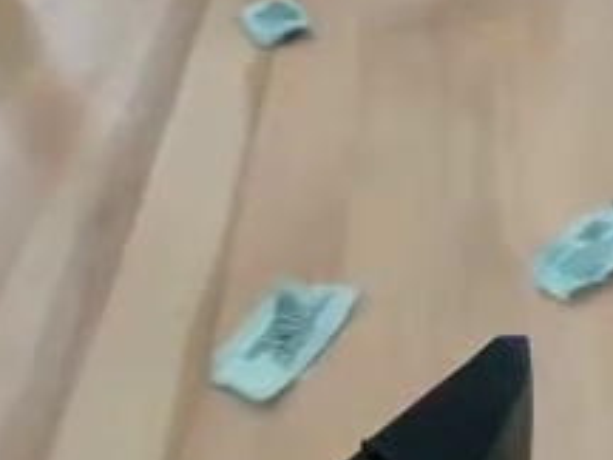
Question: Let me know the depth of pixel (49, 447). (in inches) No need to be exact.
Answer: around 13 in

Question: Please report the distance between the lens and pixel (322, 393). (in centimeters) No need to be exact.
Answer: around 33 cm

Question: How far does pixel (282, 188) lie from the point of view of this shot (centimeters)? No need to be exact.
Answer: around 42 cm

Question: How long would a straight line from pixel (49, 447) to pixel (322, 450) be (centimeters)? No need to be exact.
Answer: around 9 cm

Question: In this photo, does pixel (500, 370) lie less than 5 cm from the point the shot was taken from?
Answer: no

